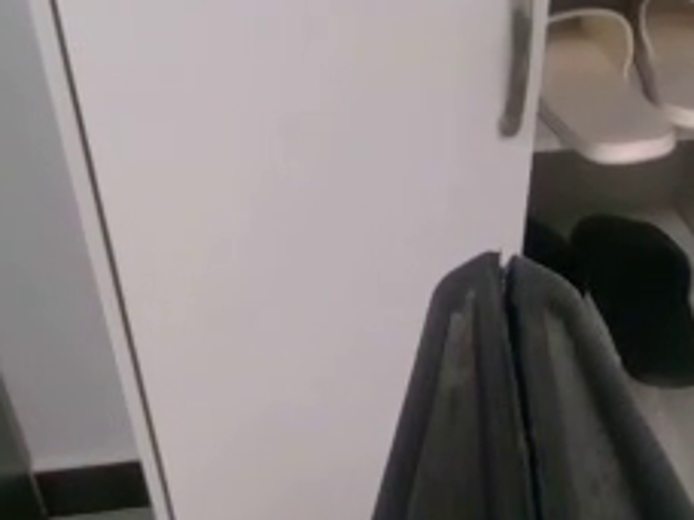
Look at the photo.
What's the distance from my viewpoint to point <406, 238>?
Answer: 568 millimetres
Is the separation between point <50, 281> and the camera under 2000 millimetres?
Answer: Yes
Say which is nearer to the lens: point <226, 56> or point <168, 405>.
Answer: Point <226, 56>
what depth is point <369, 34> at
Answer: 492 millimetres
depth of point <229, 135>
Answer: 517 millimetres
